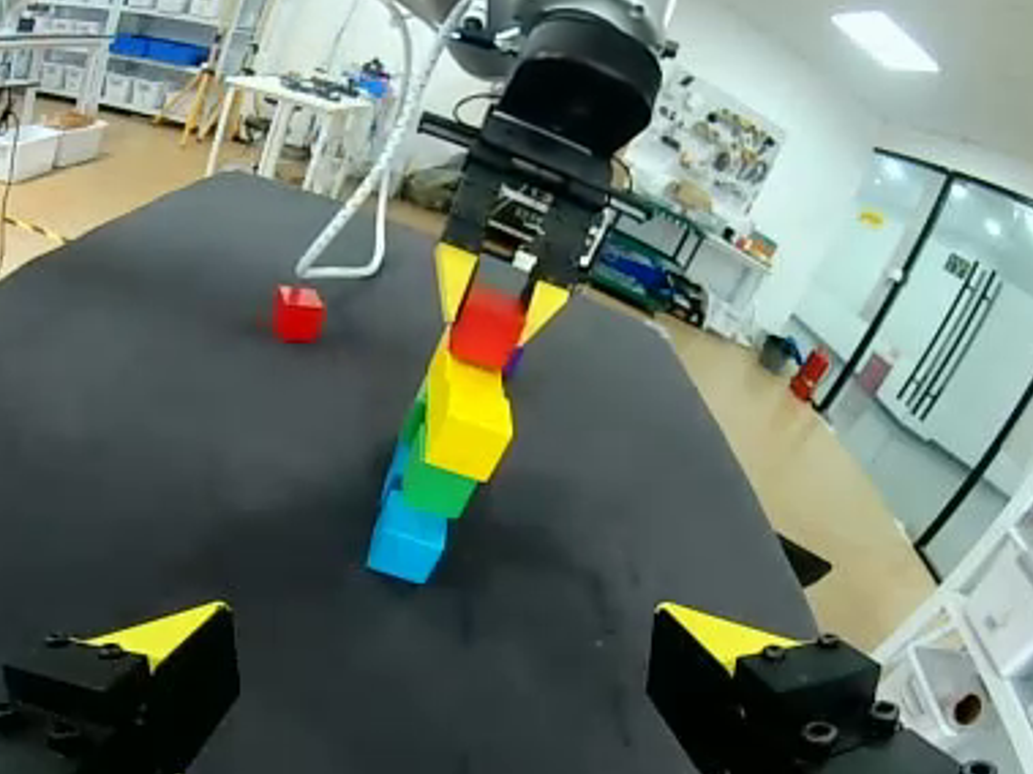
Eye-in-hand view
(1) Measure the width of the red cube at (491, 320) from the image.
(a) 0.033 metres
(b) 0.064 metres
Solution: (a)
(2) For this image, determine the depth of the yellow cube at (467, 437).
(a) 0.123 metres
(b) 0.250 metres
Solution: (b)
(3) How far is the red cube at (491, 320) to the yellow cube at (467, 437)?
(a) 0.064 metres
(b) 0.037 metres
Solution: (a)
